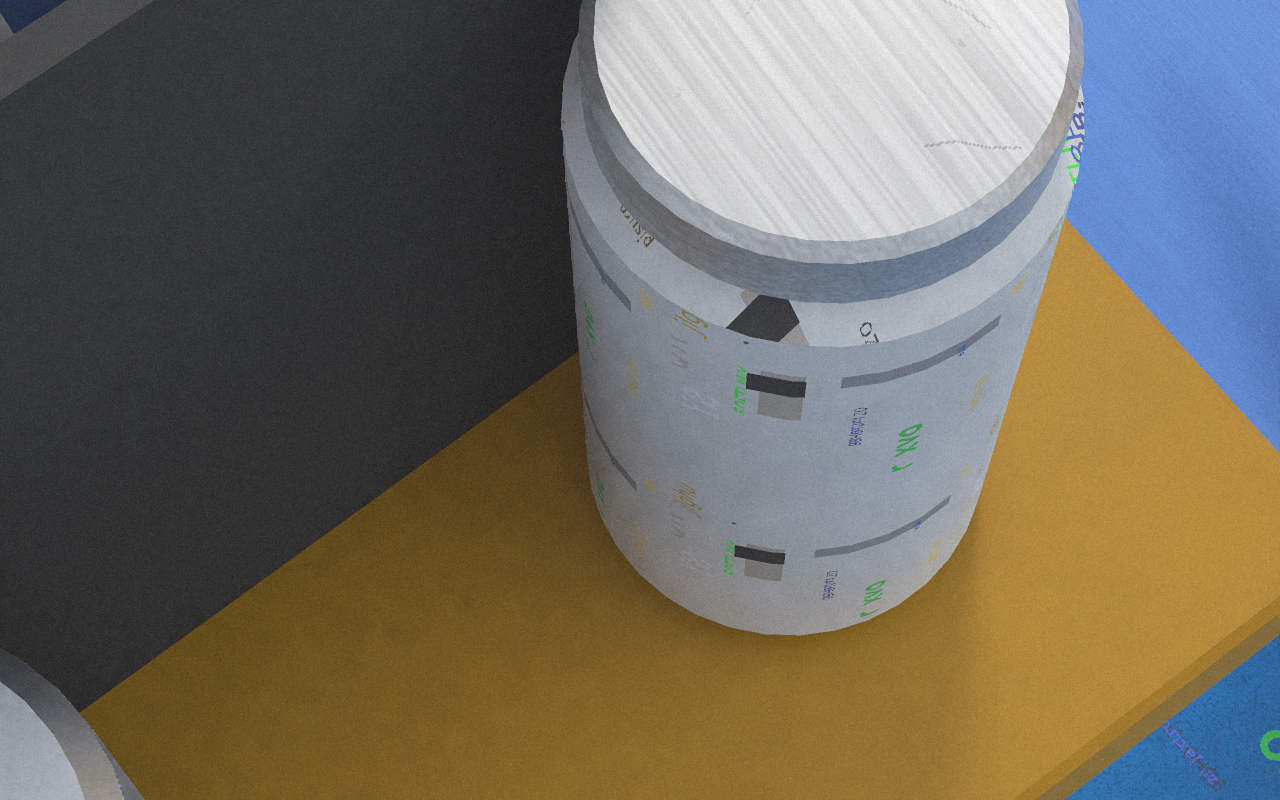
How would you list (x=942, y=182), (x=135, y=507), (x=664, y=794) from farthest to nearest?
1. (x=664, y=794)
2. (x=135, y=507)
3. (x=942, y=182)

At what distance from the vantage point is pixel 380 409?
0.421 metres

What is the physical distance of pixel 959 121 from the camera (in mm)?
315

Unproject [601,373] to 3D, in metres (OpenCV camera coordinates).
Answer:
(-0.006, -0.004, 0.377)

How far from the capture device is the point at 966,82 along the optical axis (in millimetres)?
317

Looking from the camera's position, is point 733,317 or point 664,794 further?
point 664,794

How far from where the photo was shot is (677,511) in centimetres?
39.5

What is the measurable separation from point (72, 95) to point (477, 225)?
0.347 ft

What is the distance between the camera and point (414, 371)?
419 mm

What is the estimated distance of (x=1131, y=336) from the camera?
460mm

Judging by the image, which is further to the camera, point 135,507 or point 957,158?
point 135,507

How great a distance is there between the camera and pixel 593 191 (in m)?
0.332

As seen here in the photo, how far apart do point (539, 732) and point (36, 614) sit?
87mm

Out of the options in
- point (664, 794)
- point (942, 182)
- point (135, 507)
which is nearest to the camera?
point (942, 182)

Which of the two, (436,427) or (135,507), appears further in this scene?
(436,427)

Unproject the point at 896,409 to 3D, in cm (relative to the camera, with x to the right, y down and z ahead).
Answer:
(3.4, 0.1, 34.8)

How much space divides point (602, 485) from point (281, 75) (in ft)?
0.399

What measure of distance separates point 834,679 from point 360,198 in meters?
0.128

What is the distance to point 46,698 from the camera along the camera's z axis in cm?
32.4

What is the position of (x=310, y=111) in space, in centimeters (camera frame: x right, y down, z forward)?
(-4.2, -3.7, 33.3)

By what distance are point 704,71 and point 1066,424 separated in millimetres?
157

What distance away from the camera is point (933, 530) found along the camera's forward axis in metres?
0.409

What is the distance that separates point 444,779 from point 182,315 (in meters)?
0.111
